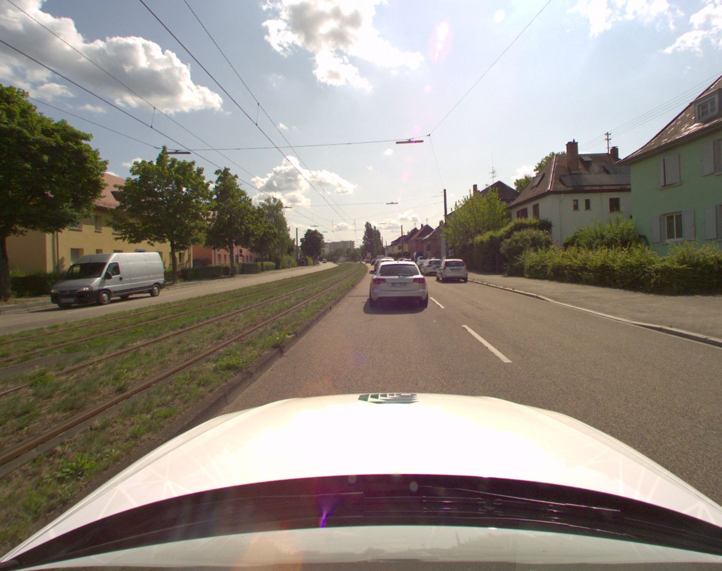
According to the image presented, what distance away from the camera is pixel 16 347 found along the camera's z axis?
670 cm

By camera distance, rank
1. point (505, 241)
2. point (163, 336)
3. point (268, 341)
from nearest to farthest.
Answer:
point (268, 341)
point (163, 336)
point (505, 241)

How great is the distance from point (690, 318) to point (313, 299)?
1027 centimetres

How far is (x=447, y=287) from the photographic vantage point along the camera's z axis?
730 inches

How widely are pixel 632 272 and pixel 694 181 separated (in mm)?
7930

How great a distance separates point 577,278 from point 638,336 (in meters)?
11.9

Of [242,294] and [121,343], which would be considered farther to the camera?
[242,294]

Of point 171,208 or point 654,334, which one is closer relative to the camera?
point 654,334

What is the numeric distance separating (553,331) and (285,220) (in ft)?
247

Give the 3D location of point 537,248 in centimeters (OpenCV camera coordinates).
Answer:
(1284, -269, 2494)

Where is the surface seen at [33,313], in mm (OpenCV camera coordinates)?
(-12935, 1044, 15125)

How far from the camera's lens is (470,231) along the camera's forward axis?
138ft

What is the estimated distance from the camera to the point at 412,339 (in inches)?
267

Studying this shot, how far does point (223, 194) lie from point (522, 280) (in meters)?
36.2

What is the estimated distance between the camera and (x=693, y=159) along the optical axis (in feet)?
52.4

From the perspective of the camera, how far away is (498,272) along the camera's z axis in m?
29.0

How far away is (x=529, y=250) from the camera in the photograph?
24740mm

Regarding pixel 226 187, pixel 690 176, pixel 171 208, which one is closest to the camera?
pixel 690 176

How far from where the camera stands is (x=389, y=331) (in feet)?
24.8

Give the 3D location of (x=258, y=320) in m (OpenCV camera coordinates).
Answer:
(-2.34, 0.78, 8.50)

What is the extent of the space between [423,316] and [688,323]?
5739 mm

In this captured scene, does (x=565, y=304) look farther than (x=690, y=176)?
No

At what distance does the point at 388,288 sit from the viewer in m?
10.3
